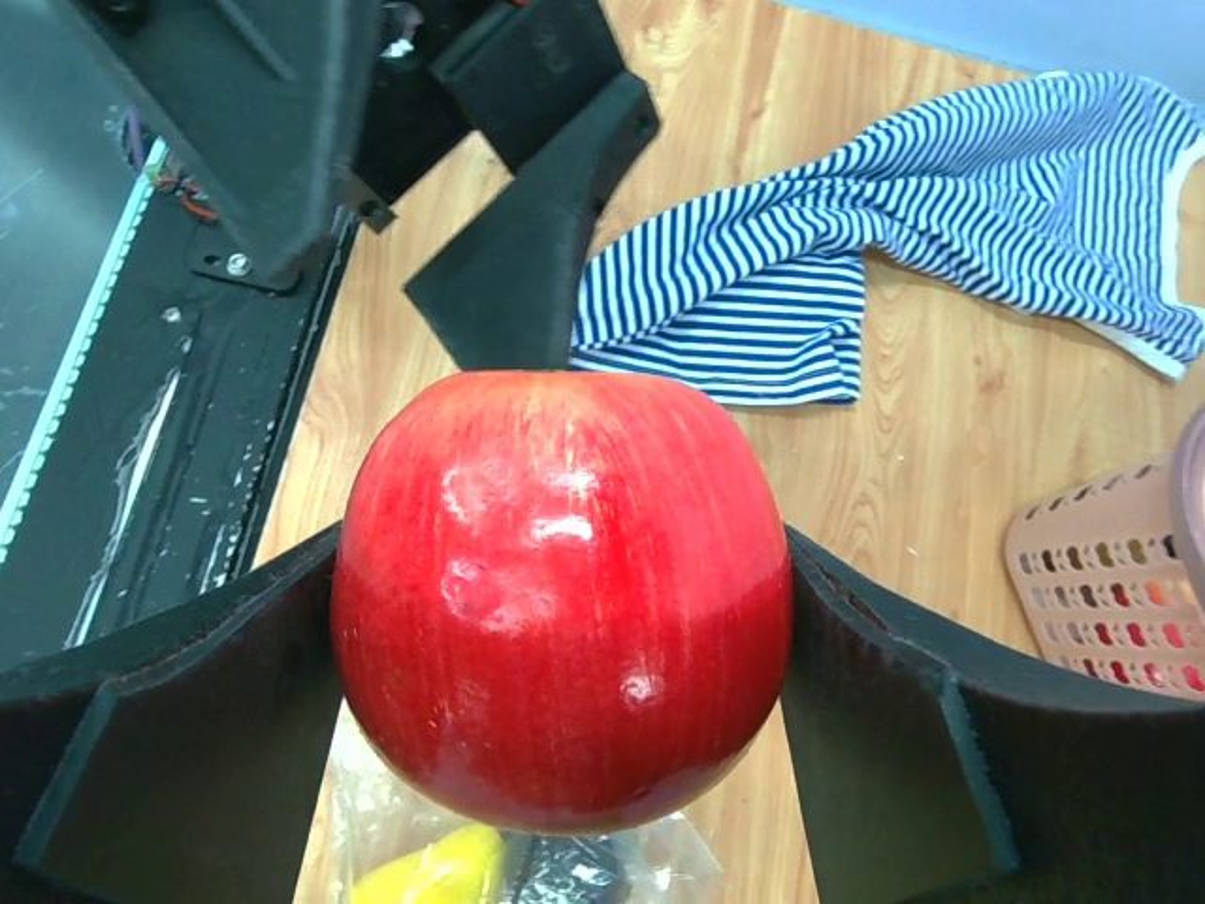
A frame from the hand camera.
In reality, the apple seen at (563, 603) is seven centimetres wide.
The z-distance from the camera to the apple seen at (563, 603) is nine centimetres.
